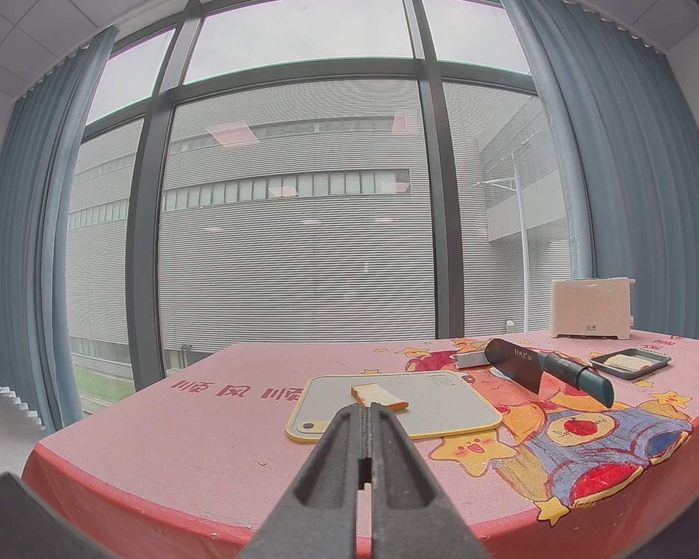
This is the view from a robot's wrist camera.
Q1. Is the table at pixel (176, 445) out past 0.1 metres from the camera?
A1. yep

Q2. From where this photo was taken, how far away is the cutting board at pixel (450, 406)?
A2. 0.310 metres

Q3. Please tell me the depth of the spot at (328, 99) as seen from the camera.
A3. 1.158 metres

Q4. Give the 3D distance separating the cutting board at pixel (450, 406) and the spot at (328, 99).
A4. 1.400 metres

Q5. distance camera the spot at (535, 424)
A5. 0.237 metres

Q6. Would you say the spot at (269, 79) sits under 0.7 metres away from the camera?
A6. nope

Q7. which of the spot at (400, 210) and the spot at (328, 378) does the camera see from farther away
A7. the spot at (400, 210)

